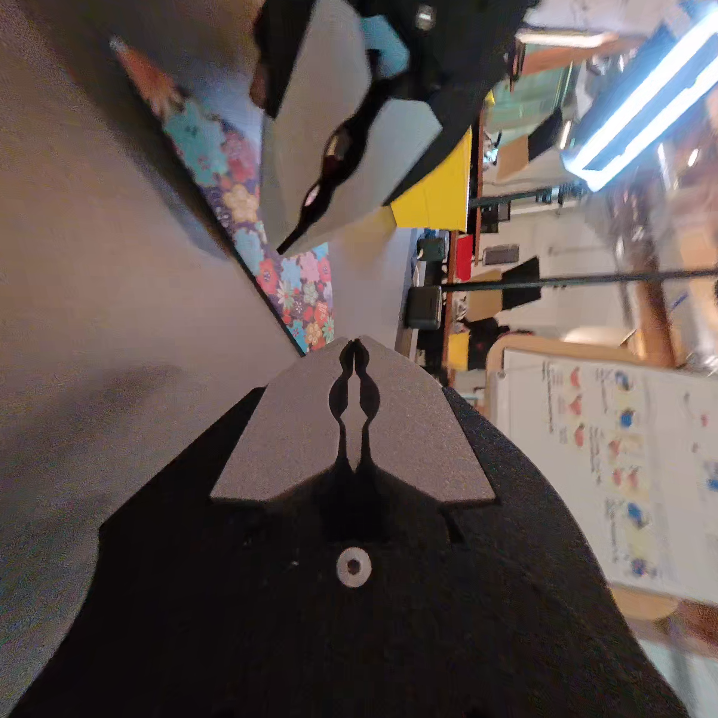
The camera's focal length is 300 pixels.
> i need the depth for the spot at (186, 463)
I'd estimate 7.1 centimetres.
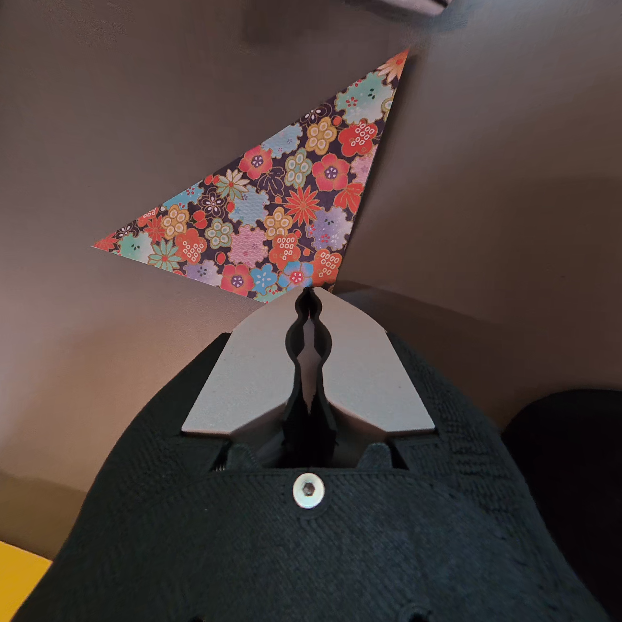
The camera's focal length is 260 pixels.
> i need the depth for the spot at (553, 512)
I'd estimate 10.6 centimetres.
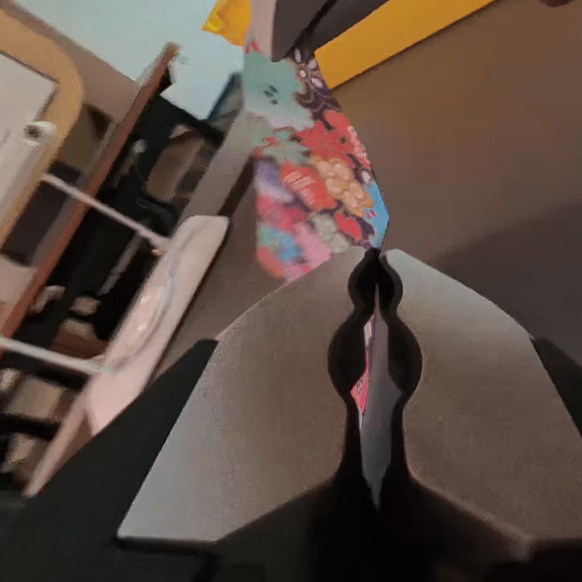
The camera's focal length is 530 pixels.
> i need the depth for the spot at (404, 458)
I'd estimate 7.2 centimetres.
